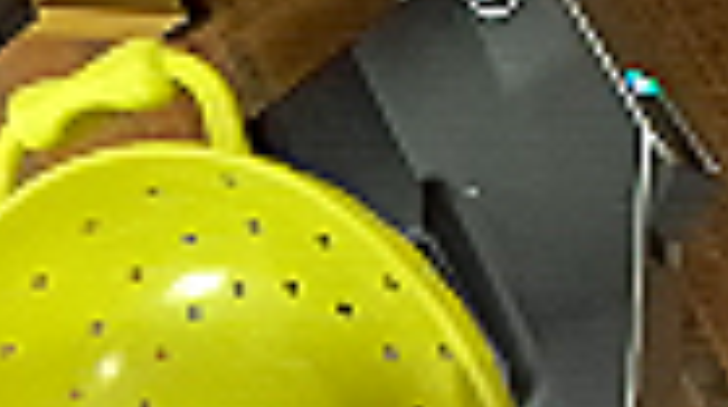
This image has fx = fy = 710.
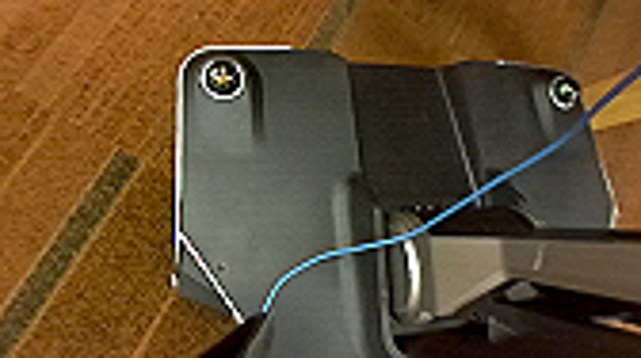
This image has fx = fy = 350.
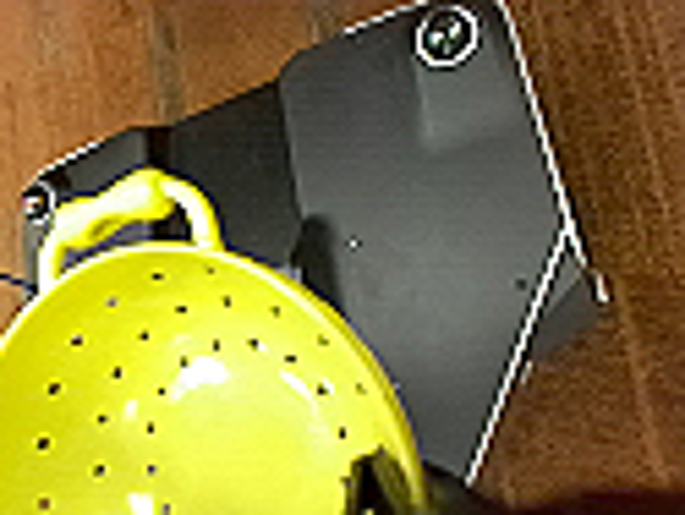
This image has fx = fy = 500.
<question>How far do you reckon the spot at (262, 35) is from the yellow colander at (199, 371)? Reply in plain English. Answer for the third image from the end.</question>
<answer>It comes to 104.7 centimetres.</answer>
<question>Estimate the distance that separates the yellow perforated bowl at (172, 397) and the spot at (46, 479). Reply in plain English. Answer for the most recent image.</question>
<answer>It comes to 3.9 centimetres.</answer>
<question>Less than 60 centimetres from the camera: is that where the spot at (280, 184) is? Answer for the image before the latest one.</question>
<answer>Yes.</answer>
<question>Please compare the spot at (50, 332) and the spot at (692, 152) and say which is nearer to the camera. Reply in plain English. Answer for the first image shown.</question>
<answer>Going with the spot at (50, 332).</answer>
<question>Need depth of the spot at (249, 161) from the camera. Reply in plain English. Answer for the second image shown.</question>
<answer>Approximately 43.2 centimetres.</answer>
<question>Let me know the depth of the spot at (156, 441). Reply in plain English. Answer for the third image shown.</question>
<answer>About 14.9 centimetres.</answer>
